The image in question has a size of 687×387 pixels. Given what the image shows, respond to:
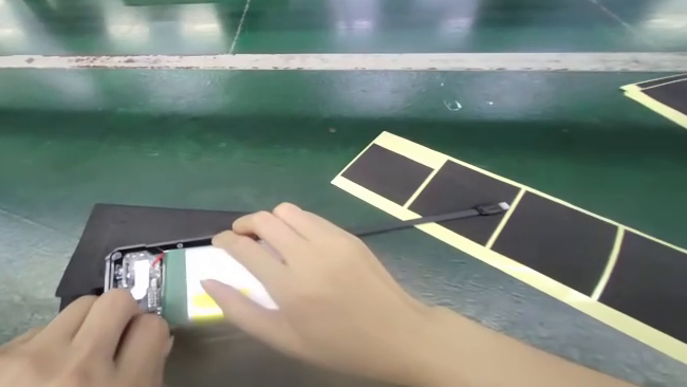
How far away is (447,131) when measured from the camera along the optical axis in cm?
37.9

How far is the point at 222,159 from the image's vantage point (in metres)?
0.32

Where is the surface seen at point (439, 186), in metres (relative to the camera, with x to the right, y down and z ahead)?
(0.080, -0.012, 0.339)

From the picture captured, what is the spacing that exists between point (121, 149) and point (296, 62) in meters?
0.27

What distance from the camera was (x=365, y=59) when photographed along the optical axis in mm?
419

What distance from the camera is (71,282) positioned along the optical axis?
0.779ft

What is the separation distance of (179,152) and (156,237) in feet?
0.37

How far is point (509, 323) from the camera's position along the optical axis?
0.956 ft

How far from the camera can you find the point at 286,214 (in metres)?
0.22

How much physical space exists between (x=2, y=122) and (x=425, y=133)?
0.50 m

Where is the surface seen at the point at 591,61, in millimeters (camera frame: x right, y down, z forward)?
(289, -217, 474)

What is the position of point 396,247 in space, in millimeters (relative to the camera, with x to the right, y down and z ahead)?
(36, 52, 304)

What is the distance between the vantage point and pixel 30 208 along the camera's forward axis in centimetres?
25.9

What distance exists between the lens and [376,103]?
0.38 m

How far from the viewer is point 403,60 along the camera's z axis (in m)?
0.43

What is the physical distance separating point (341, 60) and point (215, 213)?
303 millimetres
